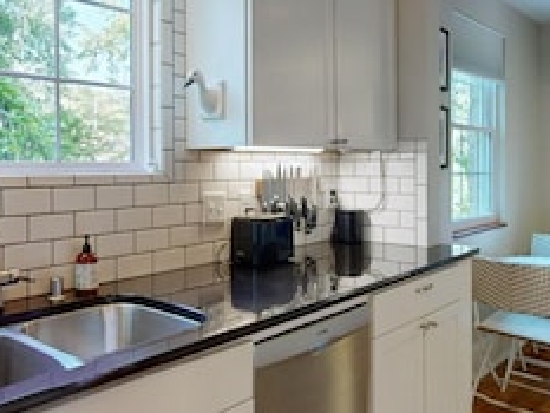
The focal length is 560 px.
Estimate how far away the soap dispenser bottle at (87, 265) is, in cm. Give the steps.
Edges: (85, 234), (85, 295)
Real size ≈ 17.8 cm
Apparent size = 295 - 234 = 61 px
Distance from the camera = focal length × real size / apparent size = 560 × 17.8 / 61 = 163.4 cm
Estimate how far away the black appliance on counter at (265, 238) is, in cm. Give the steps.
Edges: (228, 241), (294, 241)
Real size ≈ 24.6 cm
Apparent size = 294 - 228 = 66 px
Distance from the camera = focal length × real size / apparent size = 560 × 24.6 / 66 = 208.7 cm
